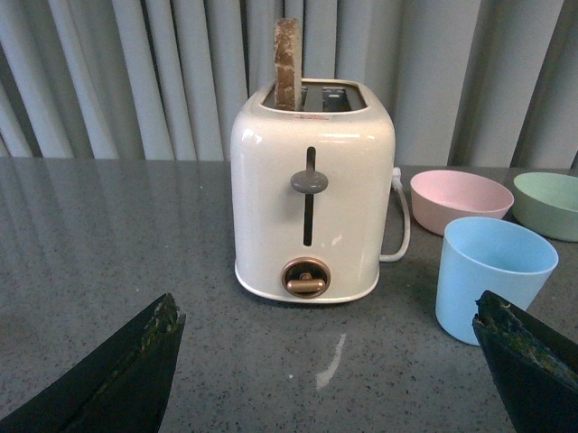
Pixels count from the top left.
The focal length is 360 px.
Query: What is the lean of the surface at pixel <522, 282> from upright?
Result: 4 degrees
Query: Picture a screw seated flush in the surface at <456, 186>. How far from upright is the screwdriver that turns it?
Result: 73 degrees
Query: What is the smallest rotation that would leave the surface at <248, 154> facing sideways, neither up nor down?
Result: 9 degrees
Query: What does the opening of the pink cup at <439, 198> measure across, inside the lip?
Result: 114 millimeters
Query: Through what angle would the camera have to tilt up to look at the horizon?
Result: 29 degrees
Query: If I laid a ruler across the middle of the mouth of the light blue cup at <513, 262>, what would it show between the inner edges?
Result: 73 millimeters
